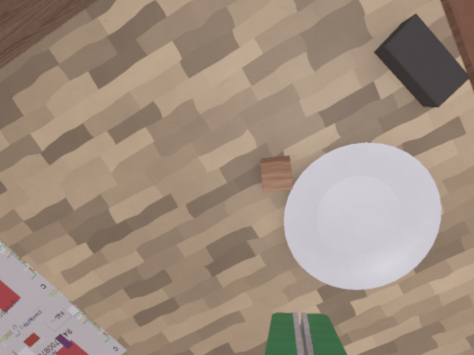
Relative to the claw's center line in the wrist camera, how far up or down is the box at pixel (421, 62)? Answer in a sentence.
The gripper's vertical error to the box at pixel (421, 62), expressed in its own frame, is 3.7 inches up.
How far ahead of the fingertips is the plate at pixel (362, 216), measured along the gripper's pointing direction? Answer in a sentence.
Ignoring sideways offset, the plate is ahead of the fingertips along the gripper's pointing direction by 9.2 inches.
In the gripper's camera frame: up or down to point at the sheet of paper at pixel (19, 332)? Answer in a sentence.
In the camera picture, the jaws need to travel toward the sheet of paper by going down.
the move, not forward, that aims the claw at the block at pixel (276, 174)? Answer in a sentence.
The horizontal and vertical correction to target the block at pixel (276, 174) is 0.1 inches left and 0.0 inches up.
Would moving the gripper 4 inches in its pointing direction leave it still before the block at pixel (276, 174)? (Y/N)
Y.
Which way is the plate from the fingertips, left or right, and how far? Answer in a sentence.
The off-center distance of the plate from the gripper centerline is 3.3 inches right.
How far to the side of the end effector does the box at pixel (421, 62) lie? Answer in a sentence.
The off-center distance of the box at pixel (421, 62) from the gripper centerline is 4.4 inches right.
